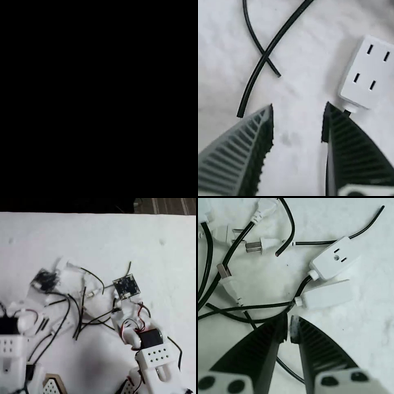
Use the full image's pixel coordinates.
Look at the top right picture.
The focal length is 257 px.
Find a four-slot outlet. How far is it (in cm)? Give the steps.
Location: (370, 71)
Endpoints: (355, 105), (383, 41)
Size in the image = √((383 − 355)² + (105 − 41)²) = 70 px
True size ≈ 5.1 cm
Distance from the camera = focal length × true size / size in the image = 257 × 5.1 / 70 = 18.7 cm
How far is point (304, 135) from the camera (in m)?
0.208
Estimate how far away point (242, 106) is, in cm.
20.6
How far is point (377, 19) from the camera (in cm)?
19.4
